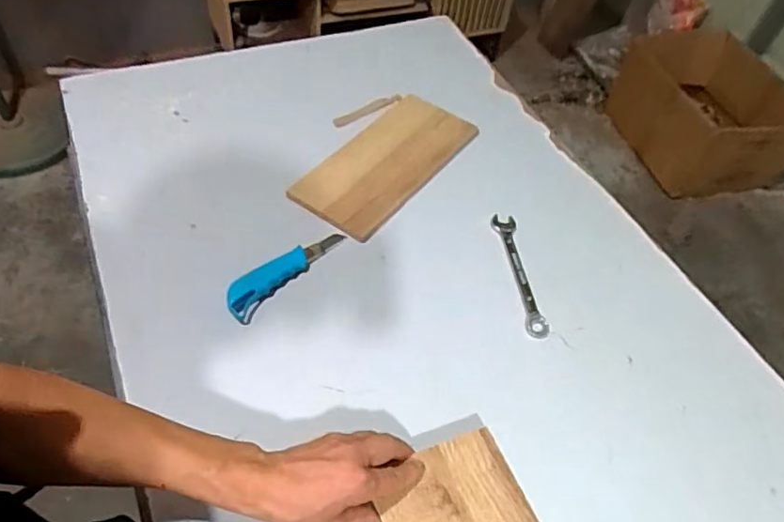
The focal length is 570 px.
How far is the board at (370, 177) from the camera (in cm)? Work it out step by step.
Edges: (322, 219), (440, 107)
Physical size across the view ≈ 23.3 cm
Size in pixels = sqrt((440 - 322)^2 + (219 - 107)^2) = 163 px
Distance from the camera = focal length * physical size / size in pixels = 570 * 23.3 / 163 = 81.5 cm
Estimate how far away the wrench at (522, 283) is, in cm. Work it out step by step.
Edges: (498, 216), (540, 339)
Physical size across the view ≈ 16.3 cm
Size in pixels = sqrt((540 - 498)^2 + (339 - 216)^2) = 130 px
Distance from the camera = focal length * physical size / size in pixels = 570 * 16.3 / 130 = 71.5 cm
